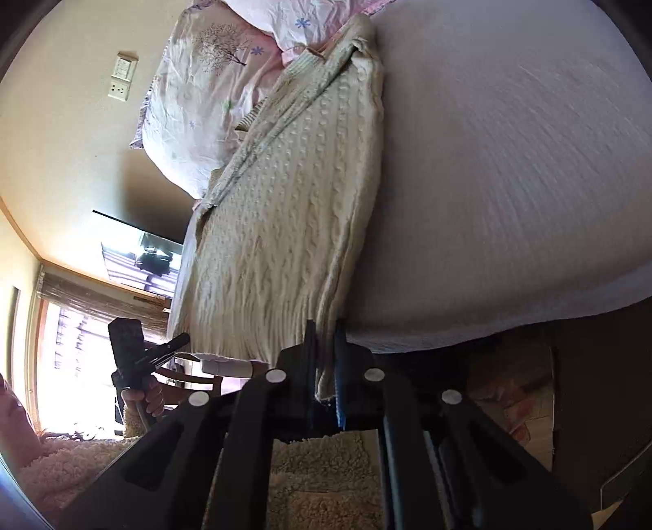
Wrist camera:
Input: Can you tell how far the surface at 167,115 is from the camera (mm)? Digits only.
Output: 449
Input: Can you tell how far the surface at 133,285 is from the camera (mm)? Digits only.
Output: 3008
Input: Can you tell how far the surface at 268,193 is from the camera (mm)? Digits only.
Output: 253
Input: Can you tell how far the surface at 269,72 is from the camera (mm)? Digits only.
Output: 373
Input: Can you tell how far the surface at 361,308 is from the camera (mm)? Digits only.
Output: 126
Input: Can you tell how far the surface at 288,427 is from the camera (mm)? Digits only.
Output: 64
